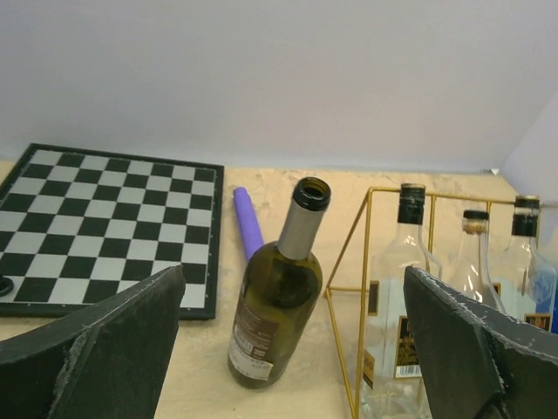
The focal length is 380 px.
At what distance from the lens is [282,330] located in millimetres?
348

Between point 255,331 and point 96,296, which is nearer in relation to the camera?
point 255,331

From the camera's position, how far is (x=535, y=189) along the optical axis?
0.86 m

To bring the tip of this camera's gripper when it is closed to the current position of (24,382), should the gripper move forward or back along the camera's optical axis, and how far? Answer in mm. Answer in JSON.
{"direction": "back", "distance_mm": 80}

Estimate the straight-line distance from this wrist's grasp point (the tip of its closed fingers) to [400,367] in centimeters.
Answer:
31.1

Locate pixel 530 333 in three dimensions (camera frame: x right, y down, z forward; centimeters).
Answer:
(5.6, 2.8, 7.8)

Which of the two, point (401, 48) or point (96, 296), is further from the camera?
point (401, 48)

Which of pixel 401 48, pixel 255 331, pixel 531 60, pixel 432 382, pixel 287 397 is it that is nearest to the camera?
pixel 432 382

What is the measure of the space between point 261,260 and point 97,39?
18.10 inches

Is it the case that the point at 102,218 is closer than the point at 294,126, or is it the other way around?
the point at 102,218

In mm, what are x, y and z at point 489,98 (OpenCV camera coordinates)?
(466, -246, 786)

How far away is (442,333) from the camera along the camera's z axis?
102mm

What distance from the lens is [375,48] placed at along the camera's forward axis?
2.176ft

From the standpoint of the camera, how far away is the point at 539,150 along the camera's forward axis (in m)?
0.86

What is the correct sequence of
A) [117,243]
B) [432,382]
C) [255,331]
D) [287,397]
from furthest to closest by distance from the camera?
[117,243] > [287,397] > [255,331] > [432,382]

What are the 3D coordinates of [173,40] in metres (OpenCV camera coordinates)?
(-0.163, -0.261, 0.597)

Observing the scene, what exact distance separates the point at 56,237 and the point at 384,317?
1.440 ft

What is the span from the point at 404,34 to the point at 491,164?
0.48m

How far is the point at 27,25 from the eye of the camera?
0.55 metres

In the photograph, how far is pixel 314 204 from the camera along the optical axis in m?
0.27

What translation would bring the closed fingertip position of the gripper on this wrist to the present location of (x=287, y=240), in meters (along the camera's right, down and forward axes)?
(0.001, -0.001, 0.155)

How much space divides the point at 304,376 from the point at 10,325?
13.73 inches

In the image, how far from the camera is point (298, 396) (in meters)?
0.45

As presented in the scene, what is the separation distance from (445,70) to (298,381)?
634 mm

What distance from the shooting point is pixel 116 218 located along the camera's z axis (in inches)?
22.44

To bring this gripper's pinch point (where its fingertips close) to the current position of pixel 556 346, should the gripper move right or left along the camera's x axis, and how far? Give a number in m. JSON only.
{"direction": "right", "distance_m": 0.048}

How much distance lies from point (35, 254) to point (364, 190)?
22.33 inches
